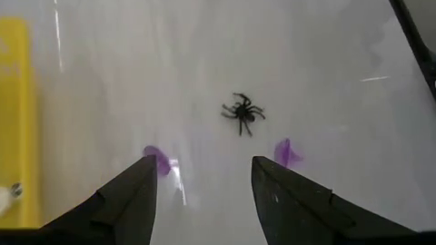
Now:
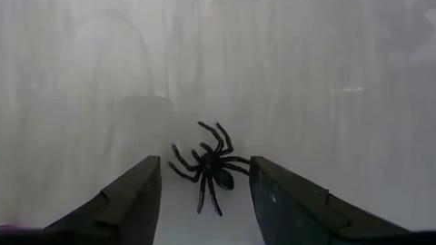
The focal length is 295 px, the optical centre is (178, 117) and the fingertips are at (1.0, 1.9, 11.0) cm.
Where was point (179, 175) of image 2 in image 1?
[227, 117]
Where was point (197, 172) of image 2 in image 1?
[236, 115]
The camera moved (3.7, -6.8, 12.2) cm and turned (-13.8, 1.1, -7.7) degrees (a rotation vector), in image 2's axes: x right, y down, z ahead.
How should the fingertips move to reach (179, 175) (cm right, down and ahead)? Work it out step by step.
Match in image 1: (227, 117)
Lens distortion: small
With the camera's turn undone = (227, 117) rotated by (13.8, -1.1, 7.7) degrees = (227, 51)
Parallax in y = 51 - 175 = -124 px
Pixels from centre = 51 - 117 = -66 px
Depth = (focal length * move down - pixels from centre * move ahead) / parallax = (295 * (-6.8) - (-66) * 12.2) / (-124) = (-2006 - (-805.2)) / (-124) = -1200.8 / (-124) = 9.7 cm
Right of the camera = (x - centre x) * depth / focal length = (179 - 178) * 9.7 / 295 = 0.0 cm
Down from the camera = (y - centre y) * depth / focal length = (175 - 117) * 9.7 / 295 = 1.9 cm
From the fingertips = (right, down, depth) - fingertips = (0.0, 1.9, 9.7) - (1.0, 1.9, 11.0) = (-1.0, 0.0, -1.3) cm
Between the fingers? yes
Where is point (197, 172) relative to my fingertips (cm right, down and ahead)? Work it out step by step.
Match in image 1: (236, 115)
Lens distortion: small
With the camera's turn undone = (236, 115) rotated by (13.8, -1.1, 7.7) degrees = (236, 51)
Parallax in y = 51 - 172 = -121 px
Pixels from centre = 51 - 117 = -66 px
Depth = (focal length * move down - pixels from centre * move ahead) / parallax = (295 * (-6.8) - (-66) * 12.2) / (-121) = (-2006 - (-805.2)) / (-121) = -1200.8 / (-121) = 9.9 cm
Right of the camera = (x - centre x) * depth / focal length = (197 - 178) * 9.9 / 295 = 0.6 cm
Down from the camera = (y - centre y) * depth / focal length = (172 - 117) * 9.9 / 295 = 1.8 cm
From the fingertips = (right, down, depth) - fingertips = (0.6, 1.8, 9.9) - (1.0, 1.9, 11.0) = (-0.4, -0.1, -1.1) cm
Between the fingers? yes
